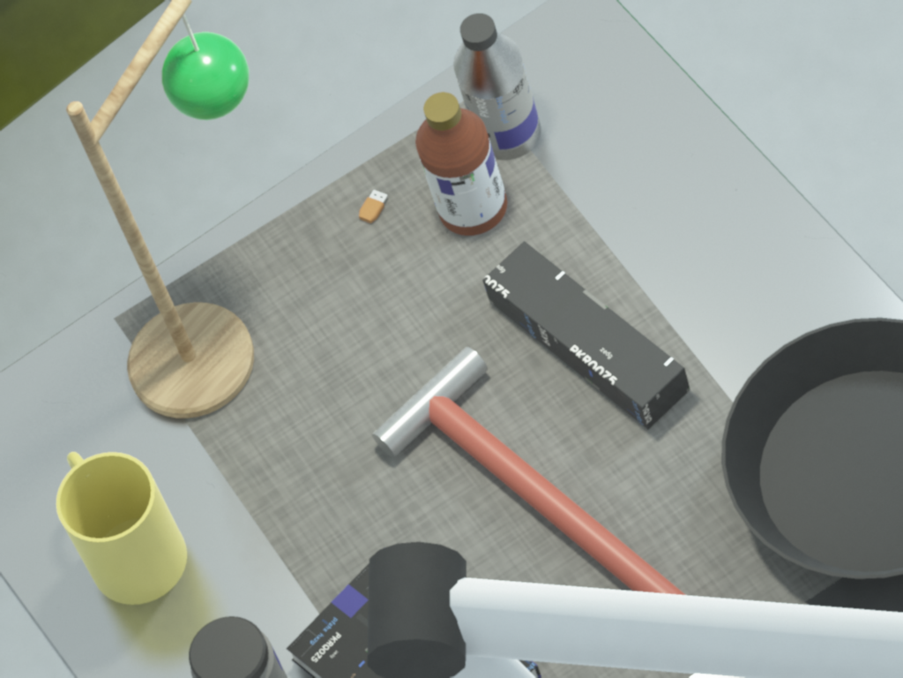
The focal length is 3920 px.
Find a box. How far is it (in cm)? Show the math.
Position in the image: (586, 335)
Opposite edges: (499, 264), (673, 404)
Span in pixels = √((673 - 499)² + (404 - 264)²) = 223 px
Actual span ≈ 19.7 cm
Depth = focal length · actual span / span in pixels = 3920 · 19.7 / 223 = 346.3 cm
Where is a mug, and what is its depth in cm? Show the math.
Position in the image: (121, 527)
Opposite edges: (86, 459), (156, 597)
Span in pixels = √((156 - 86)² + (597 - 459)²) = 155 px
Actual span ≈ 13.4 cm
Depth = focal length · actual span / span in pixels = 3920 · 13.4 / 155 = 338.9 cm
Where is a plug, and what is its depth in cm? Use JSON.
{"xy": [372, 207], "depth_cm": 340.6}
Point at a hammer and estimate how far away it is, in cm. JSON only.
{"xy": [511, 469], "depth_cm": 322.9}
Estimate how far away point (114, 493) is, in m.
3.25
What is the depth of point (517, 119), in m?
3.37
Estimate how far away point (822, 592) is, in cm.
315.0
